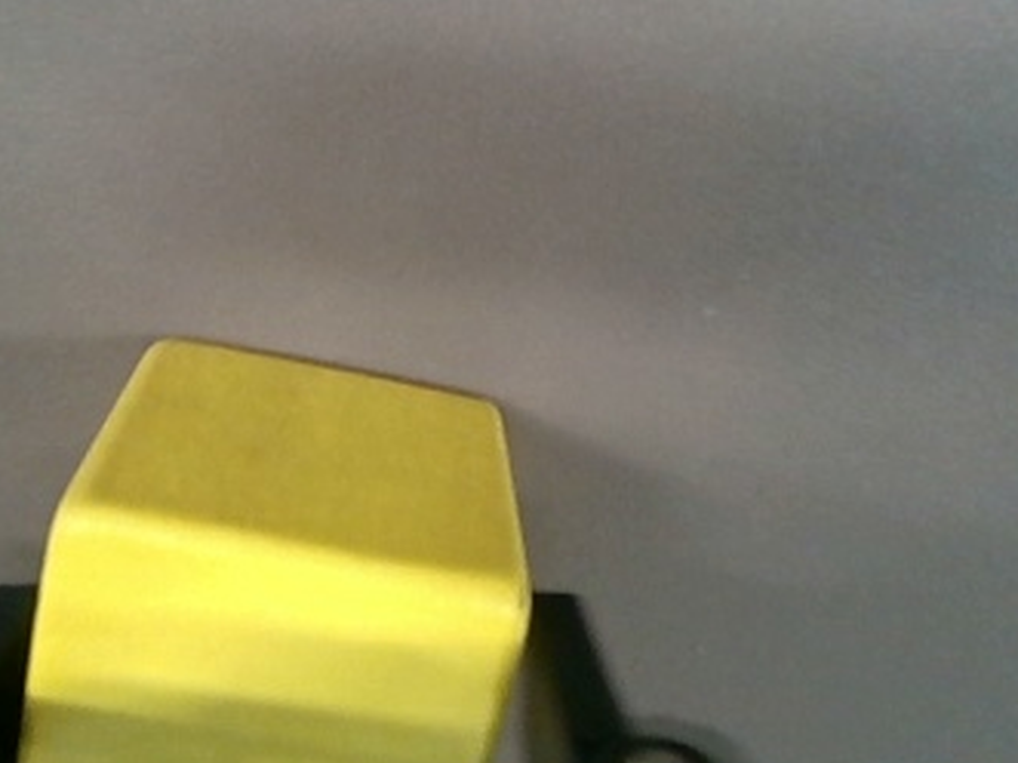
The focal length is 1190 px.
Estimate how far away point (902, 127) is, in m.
0.153
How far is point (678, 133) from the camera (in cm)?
15.5
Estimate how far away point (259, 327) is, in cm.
16.5
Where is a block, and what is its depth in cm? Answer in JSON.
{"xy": [284, 613], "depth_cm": 12.0}
